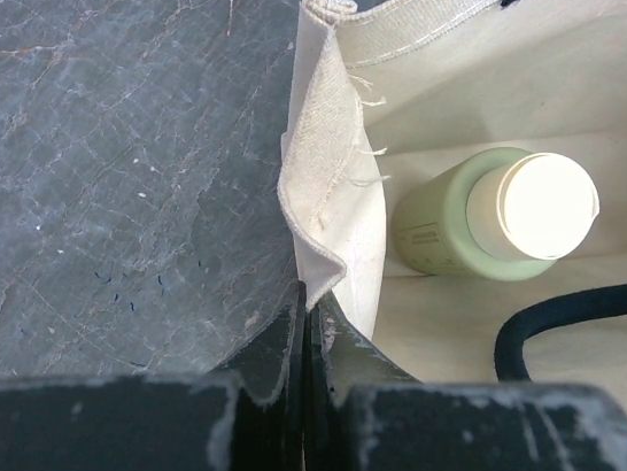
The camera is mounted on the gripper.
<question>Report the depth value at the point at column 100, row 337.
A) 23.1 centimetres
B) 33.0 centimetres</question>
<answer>B)</answer>
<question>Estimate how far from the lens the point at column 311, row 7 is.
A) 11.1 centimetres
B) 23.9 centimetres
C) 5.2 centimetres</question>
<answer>A)</answer>
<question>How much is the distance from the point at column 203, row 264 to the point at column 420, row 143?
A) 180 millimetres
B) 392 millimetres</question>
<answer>A)</answer>
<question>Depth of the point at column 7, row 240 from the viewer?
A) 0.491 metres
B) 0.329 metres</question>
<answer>B)</answer>
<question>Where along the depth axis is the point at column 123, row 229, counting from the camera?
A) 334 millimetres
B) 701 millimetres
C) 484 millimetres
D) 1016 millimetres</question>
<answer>A)</answer>
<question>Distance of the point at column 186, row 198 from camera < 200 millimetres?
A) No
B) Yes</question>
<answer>A)</answer>
